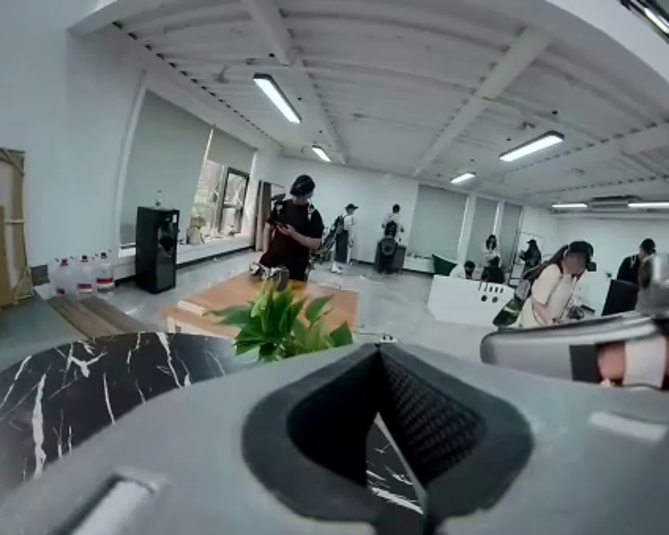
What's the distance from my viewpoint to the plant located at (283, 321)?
The camera is 16.0 in from the plant located at (283, 321).

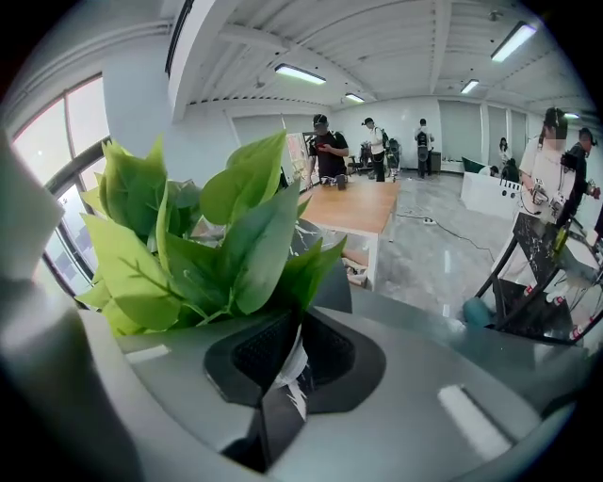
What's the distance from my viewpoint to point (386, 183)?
The camera is 52.7 in from point (386, 183).

